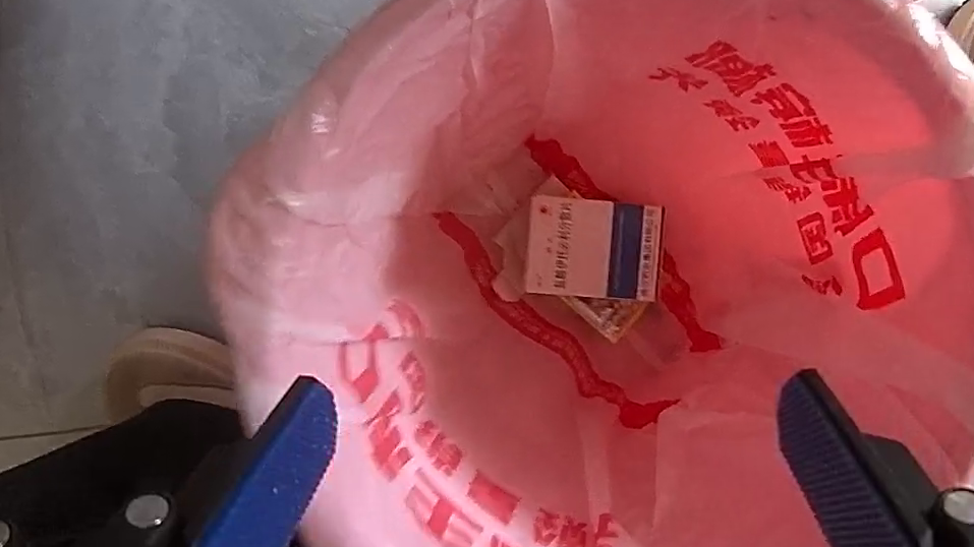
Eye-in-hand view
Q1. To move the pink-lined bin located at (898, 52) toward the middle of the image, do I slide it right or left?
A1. left

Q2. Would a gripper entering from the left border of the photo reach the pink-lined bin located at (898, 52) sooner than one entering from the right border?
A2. no

